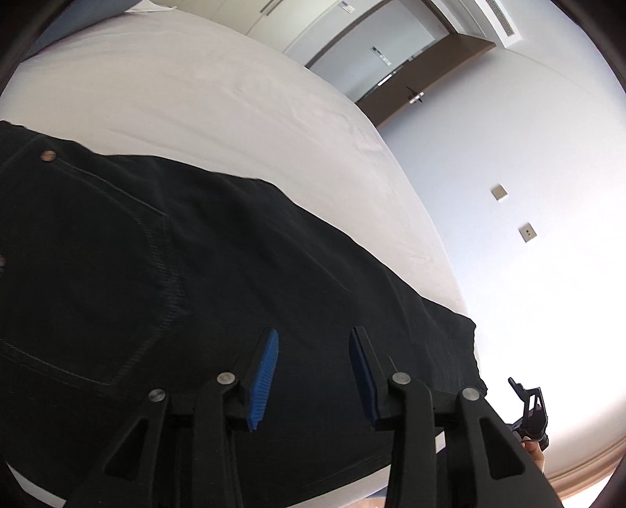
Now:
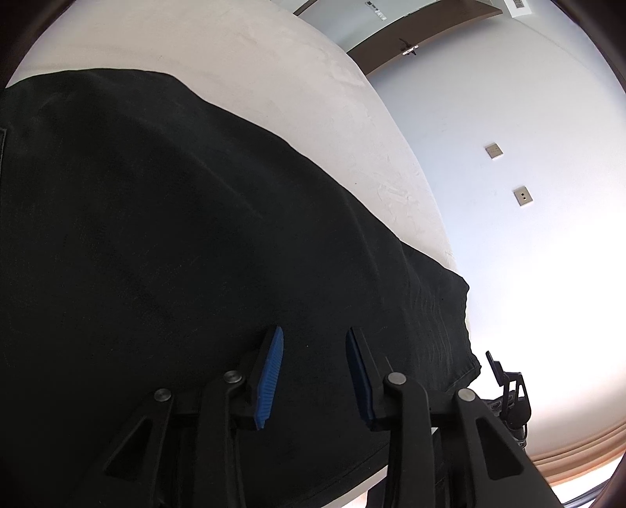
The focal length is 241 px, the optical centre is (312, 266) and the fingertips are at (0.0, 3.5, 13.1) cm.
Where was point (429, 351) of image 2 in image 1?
[444, 374]
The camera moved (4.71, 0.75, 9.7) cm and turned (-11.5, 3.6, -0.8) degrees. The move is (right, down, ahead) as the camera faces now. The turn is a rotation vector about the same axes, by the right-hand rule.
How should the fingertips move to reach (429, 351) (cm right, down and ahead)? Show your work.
In image 1: (444, 374)
Lens distortion: too large to triangulate
Depth ≈ 22.6 cm
Right of the camera ≈ 12.6 cm
Down from the camera ≈ 9.2 cm
From the fingertips = (right, down, depth) - fingertips = (12.6, 9.2, 22.6) - (0.0, 3.5, 13.1) = (12.6, 5.7, 9.5) cm
Between the fingers? no
